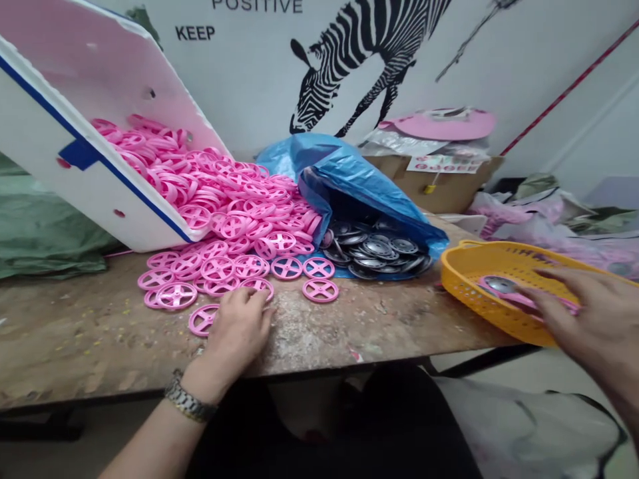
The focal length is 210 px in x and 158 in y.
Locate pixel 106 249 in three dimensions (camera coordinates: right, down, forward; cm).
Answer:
(-48.5, 3.1, 39.4)

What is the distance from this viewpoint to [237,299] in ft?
0.894

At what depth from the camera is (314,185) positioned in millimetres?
447

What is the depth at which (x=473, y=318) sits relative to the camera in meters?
0.407

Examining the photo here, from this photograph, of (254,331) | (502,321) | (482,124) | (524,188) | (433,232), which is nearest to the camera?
(254,331)

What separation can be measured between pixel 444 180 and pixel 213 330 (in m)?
1.214

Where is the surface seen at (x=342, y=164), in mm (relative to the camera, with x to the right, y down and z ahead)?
(47, -221, 498)

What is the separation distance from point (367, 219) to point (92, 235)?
2.326ft

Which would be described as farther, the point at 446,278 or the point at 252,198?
the point at 252,198

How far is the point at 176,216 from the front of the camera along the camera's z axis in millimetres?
351

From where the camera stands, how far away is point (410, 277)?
470mm

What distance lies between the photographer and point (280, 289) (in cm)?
39.7

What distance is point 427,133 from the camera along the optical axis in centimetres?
100.4

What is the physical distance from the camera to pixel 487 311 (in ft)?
1.232

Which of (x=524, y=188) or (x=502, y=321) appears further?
(x=524, y=188)

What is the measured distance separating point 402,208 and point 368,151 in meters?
0.857

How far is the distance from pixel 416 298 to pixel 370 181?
0.325 meters

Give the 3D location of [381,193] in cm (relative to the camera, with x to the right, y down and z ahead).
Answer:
(13.2, -13.6, 51.1)

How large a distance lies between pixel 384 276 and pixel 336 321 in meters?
0.171

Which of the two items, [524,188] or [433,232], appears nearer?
[433,232]

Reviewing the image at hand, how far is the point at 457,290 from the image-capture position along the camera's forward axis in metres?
0.409

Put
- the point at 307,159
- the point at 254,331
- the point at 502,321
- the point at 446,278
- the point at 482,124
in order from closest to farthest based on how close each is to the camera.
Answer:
the point at 254,331 < the point at 502,321 < the point at 446,278 < the point at 307,159 < the point at 482,124

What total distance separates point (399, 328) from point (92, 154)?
1.939ft
